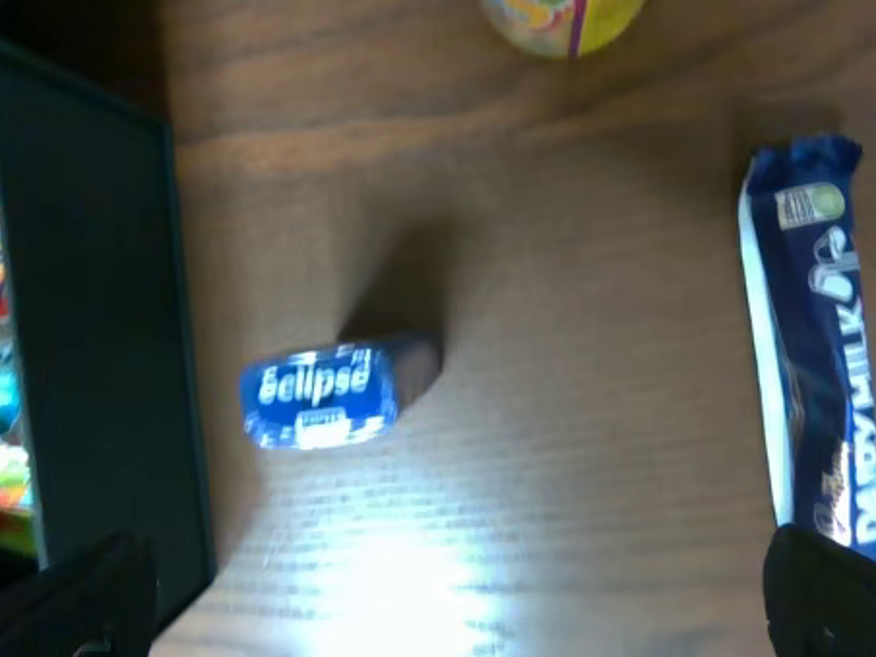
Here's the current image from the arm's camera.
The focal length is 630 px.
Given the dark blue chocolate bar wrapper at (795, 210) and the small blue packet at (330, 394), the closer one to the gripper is the small blue packet.
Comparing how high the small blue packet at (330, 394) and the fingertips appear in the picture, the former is higher.
